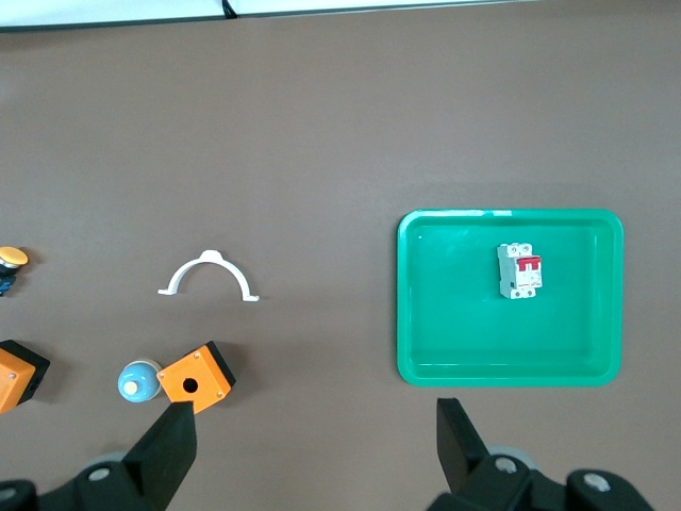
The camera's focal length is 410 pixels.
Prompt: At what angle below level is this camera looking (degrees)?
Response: 88

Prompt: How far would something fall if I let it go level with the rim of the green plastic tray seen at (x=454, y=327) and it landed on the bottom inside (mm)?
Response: 28

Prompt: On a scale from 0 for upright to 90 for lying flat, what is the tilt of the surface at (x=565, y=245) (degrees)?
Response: 89

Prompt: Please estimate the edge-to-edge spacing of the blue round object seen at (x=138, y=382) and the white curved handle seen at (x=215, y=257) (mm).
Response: 105

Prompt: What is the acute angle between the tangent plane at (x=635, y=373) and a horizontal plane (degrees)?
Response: 0

